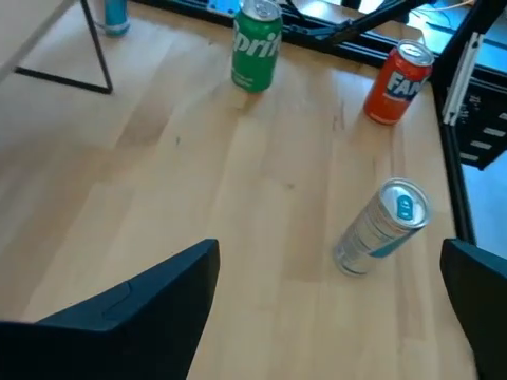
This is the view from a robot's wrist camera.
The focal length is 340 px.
- Using top-left origin pixel coordinates, which of the slim can at pixel <393, 216> or the green can at pixel <257, 22> has the maximum vertical coordinate?
- the slim can
- From the viewpoint of someone standing in front of the camera but facing away from the lens, on which side, right or left, does the green can at pixel <257, 22> sit relative to the red can at pixel <405, 73>?
- left
- Suppose a caption reads 'the green can at pixel <257, 22> appears on the right side of the slim can at pixel <393, 216>'. Is the caption correct?
- no
- Treated as a south-up map, would the slim can at pixel <393, 216> lie to the south of the green can at pixel <257, 22>?
- no
- Want the red can at pixel <405, 73> farther from the image centre? Push it from which side, left or right?
- left
- If the slim can at pixel <393, 216> and the red can at pixel <405, 73> were lined up directly in front of the lens without changing how far each is from it, which would stay fully visible, the slim can at pixel <393, 216> or the red can at pixel <405, 73>?
- the slim can
